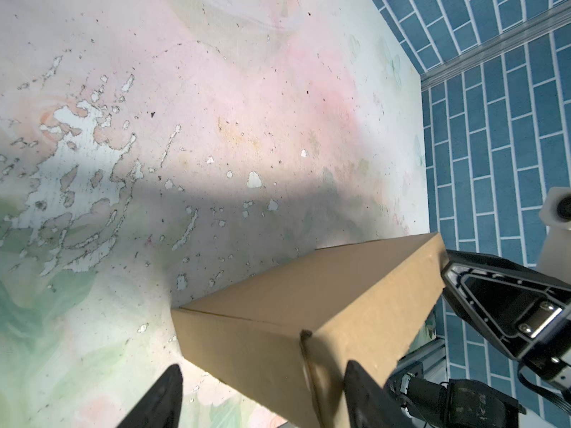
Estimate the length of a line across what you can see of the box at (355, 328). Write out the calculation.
Physical size ~ 17.2 cm
Opposite edges: (223, 382), (440, 295)
Size in pixels = sqrt((440 - 223)**2 + (382 - 295)**2) = 234 px
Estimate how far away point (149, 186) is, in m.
0.193
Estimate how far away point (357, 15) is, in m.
0.470
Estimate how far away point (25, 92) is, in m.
0.150
